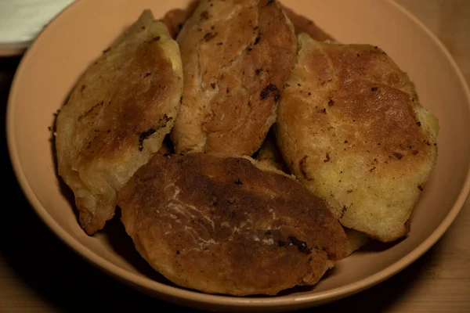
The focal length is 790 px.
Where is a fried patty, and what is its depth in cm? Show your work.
Position in the image: (229, 224)
Opposite edges: (119, 199), (348, 251)
Size in the image = √((348 − 119)² + (251 − 199)²) = 235 px
True size ≈ 11.0 cm
Distance = focal length × true size / size in the image = 790 × 11.0 / 235 = 37.0 cm
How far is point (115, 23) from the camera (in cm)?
47.6
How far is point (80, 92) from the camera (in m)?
0.432
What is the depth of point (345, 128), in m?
0.404
